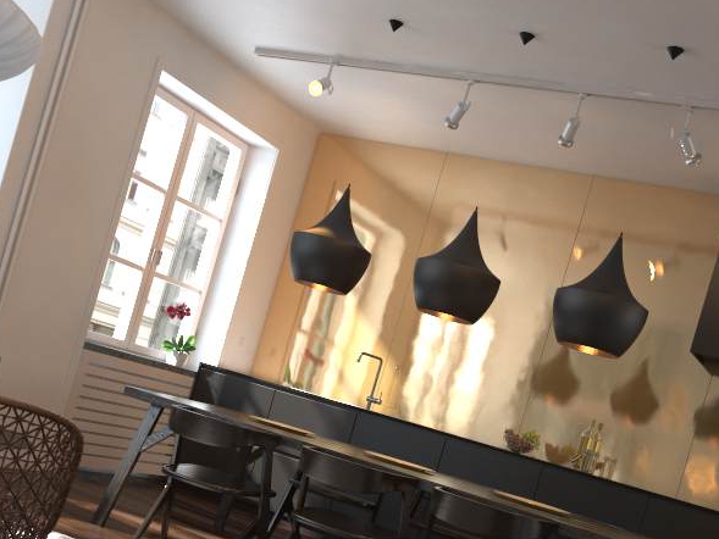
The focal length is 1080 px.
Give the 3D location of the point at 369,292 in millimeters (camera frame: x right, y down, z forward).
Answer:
(69, 166, 7803)

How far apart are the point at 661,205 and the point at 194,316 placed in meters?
3.25

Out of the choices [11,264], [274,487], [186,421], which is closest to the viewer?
[186,421]

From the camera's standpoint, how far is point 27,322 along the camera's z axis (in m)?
5.96

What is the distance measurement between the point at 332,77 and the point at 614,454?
2.94m

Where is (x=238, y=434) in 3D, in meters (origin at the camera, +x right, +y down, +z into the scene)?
(-0.51, 0.70, 4.52)

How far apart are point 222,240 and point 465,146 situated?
6.05 ft

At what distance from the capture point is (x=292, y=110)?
7884 mm

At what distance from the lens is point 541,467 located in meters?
6.26

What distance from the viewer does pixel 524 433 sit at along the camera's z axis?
6.58 metres

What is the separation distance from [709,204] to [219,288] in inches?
132

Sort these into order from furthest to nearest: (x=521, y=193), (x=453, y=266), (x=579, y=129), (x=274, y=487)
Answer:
1. (x=521, y=193)
2. (x=274, y=487)
3. (x=579, y=129)
4. (x=453, y=266)

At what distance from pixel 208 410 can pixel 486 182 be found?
3.33 metres

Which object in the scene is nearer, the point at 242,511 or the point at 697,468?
the point at 697,468

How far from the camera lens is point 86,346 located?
21.0 feet

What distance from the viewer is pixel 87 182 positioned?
20.3 feet

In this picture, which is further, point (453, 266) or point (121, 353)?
point (121, 353)

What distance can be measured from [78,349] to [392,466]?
2495 mm

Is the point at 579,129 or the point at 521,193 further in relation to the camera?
the point at 521,193

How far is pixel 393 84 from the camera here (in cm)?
663

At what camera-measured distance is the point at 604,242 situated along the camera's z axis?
7.17 meters

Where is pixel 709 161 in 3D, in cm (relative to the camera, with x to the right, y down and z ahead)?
(199, -60, 636)

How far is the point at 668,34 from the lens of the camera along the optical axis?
4.84 meters
